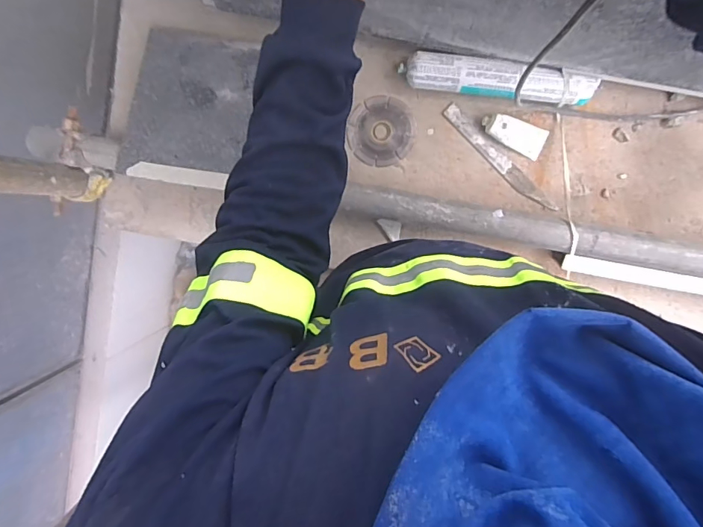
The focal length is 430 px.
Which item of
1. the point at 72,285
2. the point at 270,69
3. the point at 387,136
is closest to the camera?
the point at 270,69

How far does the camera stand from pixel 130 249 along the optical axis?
1161mm

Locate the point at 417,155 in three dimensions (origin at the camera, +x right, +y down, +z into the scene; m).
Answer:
(0.103, -0.171, 0.690)

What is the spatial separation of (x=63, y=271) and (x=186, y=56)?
671mm

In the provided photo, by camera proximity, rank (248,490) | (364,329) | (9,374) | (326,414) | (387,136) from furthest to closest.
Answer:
1. (9,374)
2. (387,136)
3. (364,329)
4. (326,414)
5. (248,490)

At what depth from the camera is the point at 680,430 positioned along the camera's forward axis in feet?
0.559

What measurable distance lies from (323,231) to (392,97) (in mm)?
382

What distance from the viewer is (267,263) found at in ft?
1.087

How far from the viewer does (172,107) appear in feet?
2.134

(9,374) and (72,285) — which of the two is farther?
(72,285)

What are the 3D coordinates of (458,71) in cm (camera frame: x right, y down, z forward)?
(15.1, -27.4, 62.2)

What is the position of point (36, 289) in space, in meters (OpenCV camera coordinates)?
(-0.710, 0.058, 0.952)

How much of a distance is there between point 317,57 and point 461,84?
39.3 centimetres

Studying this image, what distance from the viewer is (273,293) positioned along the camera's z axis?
0.317 meters

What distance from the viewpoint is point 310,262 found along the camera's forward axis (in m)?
0.379

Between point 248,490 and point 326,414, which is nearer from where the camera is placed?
point 248,490

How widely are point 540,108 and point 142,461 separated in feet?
2.206

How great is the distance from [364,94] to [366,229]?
0.696 feet

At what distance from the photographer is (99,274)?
1.149m

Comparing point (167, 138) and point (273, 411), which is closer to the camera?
point (273, 411)

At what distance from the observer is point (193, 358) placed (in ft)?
0.861

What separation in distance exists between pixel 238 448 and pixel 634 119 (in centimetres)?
72.6

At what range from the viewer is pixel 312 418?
21.6 centimetres
